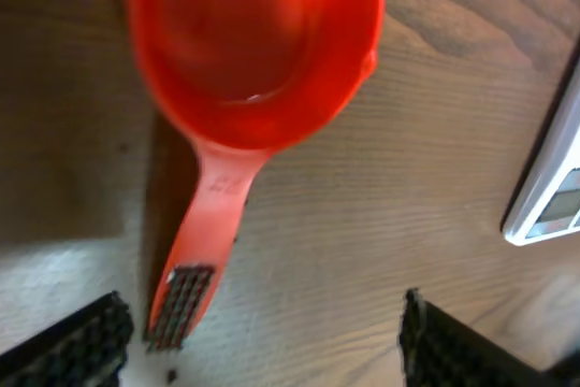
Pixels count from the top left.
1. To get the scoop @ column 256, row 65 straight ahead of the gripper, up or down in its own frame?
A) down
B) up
B
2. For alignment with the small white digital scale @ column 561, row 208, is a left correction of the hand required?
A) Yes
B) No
B
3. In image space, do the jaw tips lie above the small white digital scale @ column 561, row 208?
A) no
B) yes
A
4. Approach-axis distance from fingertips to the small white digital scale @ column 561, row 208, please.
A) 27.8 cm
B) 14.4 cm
B
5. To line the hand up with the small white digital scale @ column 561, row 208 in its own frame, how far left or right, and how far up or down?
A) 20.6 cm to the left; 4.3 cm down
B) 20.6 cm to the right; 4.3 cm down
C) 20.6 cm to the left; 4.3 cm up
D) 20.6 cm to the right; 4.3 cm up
B
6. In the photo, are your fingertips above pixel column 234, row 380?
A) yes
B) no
A
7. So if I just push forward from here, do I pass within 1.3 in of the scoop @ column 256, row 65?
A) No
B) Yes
A
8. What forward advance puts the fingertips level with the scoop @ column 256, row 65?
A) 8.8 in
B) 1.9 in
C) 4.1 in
B
